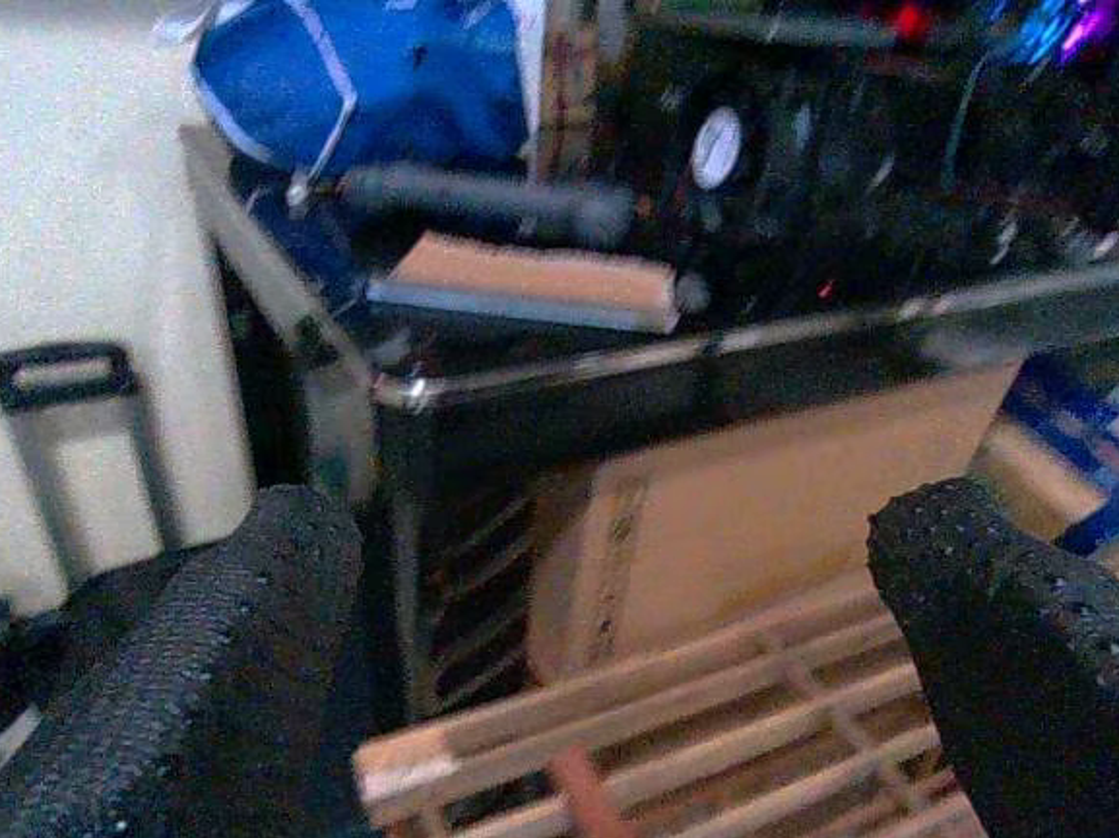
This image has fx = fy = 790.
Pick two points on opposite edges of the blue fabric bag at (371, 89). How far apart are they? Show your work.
True size ≈ 27.6 cm
Edges: (198, 89), (520, 89)
Apparent size = 520 − 198 = 322 px
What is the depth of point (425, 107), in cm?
63.8
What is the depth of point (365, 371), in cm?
37.0
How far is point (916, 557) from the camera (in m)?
0.096
